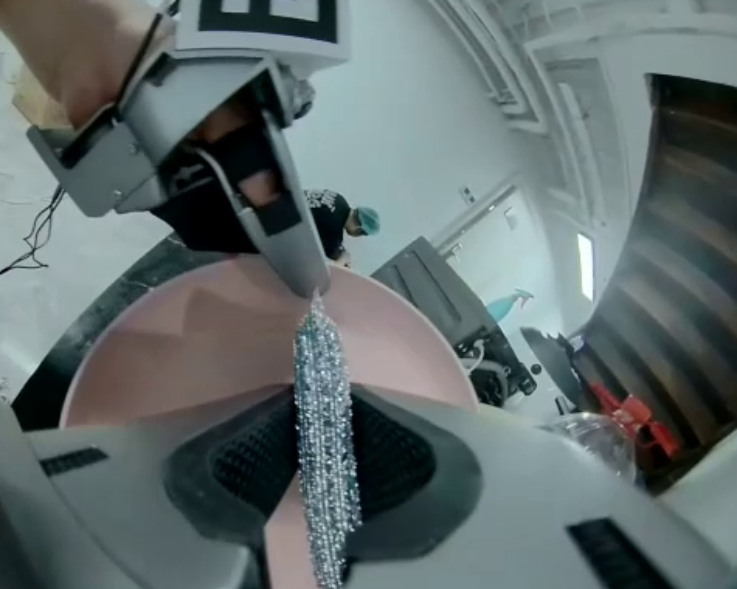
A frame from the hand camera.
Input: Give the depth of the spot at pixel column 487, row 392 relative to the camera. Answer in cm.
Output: 77.3 centimetres
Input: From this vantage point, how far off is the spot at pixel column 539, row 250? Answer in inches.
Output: 104.0 inches
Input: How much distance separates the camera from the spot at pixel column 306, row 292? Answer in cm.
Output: 14.3 centimetres
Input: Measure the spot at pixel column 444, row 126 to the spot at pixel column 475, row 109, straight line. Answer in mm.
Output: 350 millimetres
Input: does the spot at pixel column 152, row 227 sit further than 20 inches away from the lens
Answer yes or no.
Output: Yes
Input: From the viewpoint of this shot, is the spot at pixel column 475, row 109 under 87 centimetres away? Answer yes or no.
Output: No
